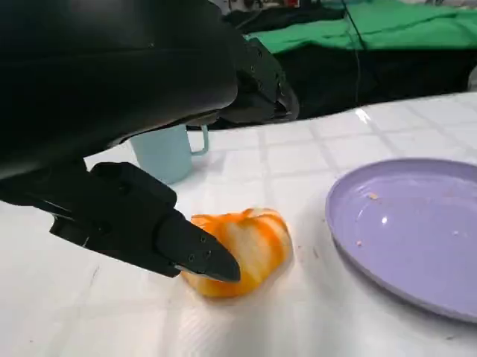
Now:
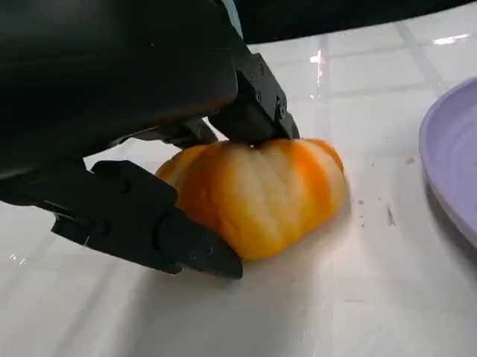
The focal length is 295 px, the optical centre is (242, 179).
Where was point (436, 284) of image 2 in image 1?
[339, 285]
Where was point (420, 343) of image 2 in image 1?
[333, 313]
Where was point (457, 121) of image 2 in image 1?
[344, 196]
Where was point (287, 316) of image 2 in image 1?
[266, 313]
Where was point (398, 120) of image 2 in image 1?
[314, 194]
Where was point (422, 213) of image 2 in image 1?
[330, 250]
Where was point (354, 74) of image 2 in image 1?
[285, 159]
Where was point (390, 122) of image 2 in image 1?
[310, 195]
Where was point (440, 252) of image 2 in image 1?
[340, 269]
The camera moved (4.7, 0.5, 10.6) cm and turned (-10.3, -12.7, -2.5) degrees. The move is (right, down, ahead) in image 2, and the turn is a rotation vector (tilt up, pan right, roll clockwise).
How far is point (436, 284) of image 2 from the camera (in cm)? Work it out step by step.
Match in image 1: (339, 285)
Lens distortion: small
Corrected for the turn = (339, 285) rotated by (10.3, 12.7, 2.5) degrees = (407, 241)
Shift in y = 241 - 284 = -43 px
Pixels from centre = 241 - 179 = 62 px
Depth = (focal length * move down - pixels from centre * move ahead) / shift = (295 * 0.5 - 62 * 10.6) / (-43) = (147.5 - 657.2) / (-43) = -509.7 / (-43) = 11.9 cm
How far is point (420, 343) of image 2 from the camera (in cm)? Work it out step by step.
Match in image 1: (333, 313)
Lens distortion: small
Corrected for the turn = (333, 313) rotated by (10.3, 12.7, 2.5) degrees = (397, 268)
Shift in y = 268 - 343 = -75 px
Pixels from centre = 268 - 179 = 89 px
Depth = (focal length * move down - pixels from centre * move ahead) / shift = (295 * 0.5 - 89 * 10.6) / (-75) = (147.5 - 943.4) / (-75) = -795.9 / (-75) = 10.6 cm
